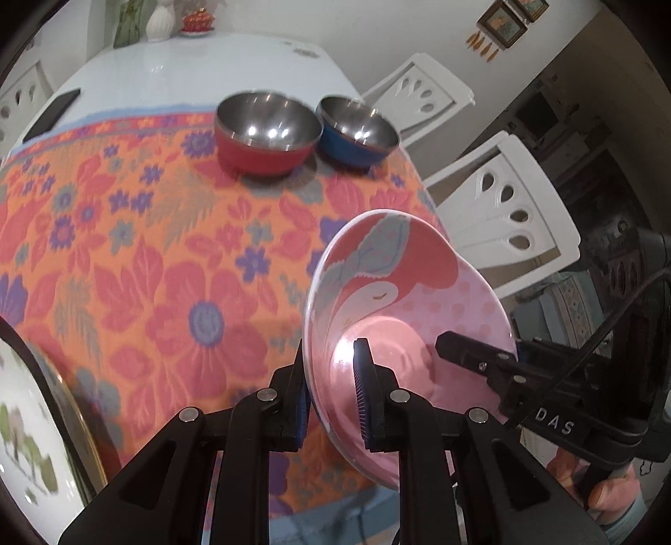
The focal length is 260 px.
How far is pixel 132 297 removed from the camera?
0.542 ft

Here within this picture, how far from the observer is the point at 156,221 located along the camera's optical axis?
0.197 meters

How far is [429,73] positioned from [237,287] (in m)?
0.859

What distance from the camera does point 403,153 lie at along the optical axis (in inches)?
16.34

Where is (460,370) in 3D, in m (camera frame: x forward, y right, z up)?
(0.160, 0.091, -0.065)

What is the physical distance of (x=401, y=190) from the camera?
0.356 metres

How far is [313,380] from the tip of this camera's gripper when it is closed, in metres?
0.047

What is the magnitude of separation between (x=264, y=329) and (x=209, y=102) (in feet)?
1.182

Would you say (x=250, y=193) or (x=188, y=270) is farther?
(x=250, y=193)

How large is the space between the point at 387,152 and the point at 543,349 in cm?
27.4

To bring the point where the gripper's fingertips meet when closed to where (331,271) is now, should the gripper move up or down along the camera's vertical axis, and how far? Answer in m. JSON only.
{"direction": "up", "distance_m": 0.038}

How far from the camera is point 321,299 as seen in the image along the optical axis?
104 millimetres

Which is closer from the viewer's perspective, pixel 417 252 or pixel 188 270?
pixel 417 252

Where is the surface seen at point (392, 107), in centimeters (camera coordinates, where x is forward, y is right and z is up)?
(70.1, 19.9, 57.0)

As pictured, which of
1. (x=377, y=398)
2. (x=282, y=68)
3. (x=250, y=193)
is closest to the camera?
(x=377, y=398)

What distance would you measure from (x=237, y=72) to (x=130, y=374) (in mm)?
554

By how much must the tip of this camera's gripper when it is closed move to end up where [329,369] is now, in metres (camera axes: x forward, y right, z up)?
(0.014, -0.002, -0.018)

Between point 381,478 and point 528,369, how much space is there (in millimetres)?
88

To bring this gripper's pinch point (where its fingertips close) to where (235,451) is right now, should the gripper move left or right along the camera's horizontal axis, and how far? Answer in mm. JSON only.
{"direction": "left", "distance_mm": 25}

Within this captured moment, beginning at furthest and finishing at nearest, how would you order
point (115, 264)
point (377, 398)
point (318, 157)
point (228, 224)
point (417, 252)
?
point (318, 157), point (228, 224), point (115, 264), point (417, 252), point (377, 398)

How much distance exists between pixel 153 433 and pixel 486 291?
0.257m

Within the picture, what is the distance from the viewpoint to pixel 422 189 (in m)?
0.380

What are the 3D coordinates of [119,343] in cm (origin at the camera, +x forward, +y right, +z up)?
(14.7, -16.8, -5.0)

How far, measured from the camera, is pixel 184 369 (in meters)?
0.164

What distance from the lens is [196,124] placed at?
265 mm

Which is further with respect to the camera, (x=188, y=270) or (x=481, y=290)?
(x=188, y=270)

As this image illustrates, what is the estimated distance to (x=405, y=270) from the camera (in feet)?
0.506
